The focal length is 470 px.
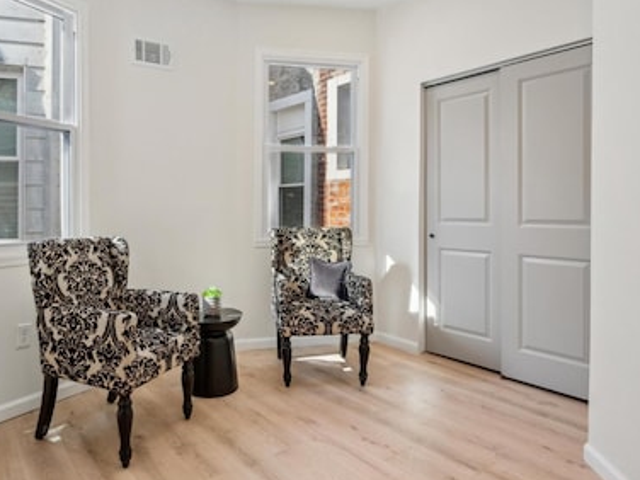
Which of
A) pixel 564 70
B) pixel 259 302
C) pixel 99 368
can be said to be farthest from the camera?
pixel 259 302

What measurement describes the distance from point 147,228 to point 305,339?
1.56 m

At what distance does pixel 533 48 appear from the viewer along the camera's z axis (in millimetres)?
3080

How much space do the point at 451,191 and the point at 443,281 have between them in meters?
0.68

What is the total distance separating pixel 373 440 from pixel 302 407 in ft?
1.57

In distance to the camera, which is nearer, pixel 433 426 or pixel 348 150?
pixel 433 426

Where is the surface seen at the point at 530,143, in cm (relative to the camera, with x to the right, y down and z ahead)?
(130, -62, 319)

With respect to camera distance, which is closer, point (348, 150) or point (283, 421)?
point (283, 421)

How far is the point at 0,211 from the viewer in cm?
233

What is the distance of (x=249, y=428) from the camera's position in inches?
95.9

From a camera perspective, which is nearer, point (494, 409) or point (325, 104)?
point (494, 409)

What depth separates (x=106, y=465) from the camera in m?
1.99

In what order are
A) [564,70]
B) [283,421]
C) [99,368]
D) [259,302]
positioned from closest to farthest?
[99,368]
[283,421]
[564,70]
[259,302]

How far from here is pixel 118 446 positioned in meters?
2.16

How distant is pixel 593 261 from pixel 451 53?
6.25ft

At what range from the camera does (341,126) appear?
156 inches

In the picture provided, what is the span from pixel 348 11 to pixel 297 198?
1583 mm

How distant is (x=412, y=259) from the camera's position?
3802mm

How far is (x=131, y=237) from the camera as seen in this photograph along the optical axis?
304 cm

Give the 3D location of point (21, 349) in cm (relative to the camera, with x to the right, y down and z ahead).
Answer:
(-162, 60, 239)

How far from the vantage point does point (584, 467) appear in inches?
90.4

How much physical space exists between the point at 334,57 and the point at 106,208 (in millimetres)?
2179

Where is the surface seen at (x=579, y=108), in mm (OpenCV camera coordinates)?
(1483, -784, 2977)
